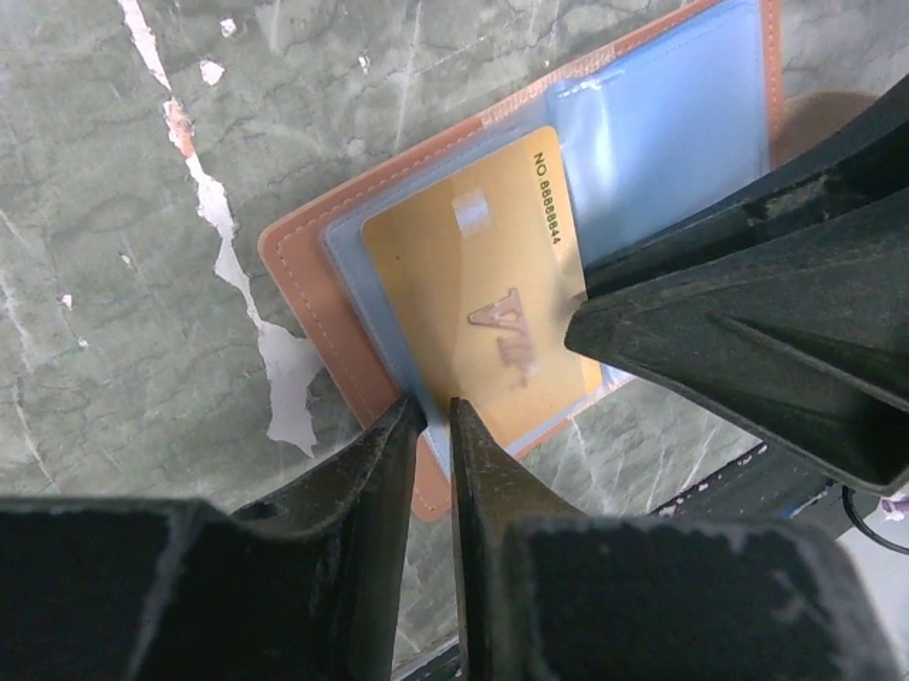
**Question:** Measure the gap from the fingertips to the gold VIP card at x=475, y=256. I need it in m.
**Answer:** 0.043

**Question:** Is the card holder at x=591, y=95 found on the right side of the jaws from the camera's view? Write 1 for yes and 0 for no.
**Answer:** 1

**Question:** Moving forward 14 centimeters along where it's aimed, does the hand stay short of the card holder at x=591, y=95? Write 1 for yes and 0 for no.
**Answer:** 0

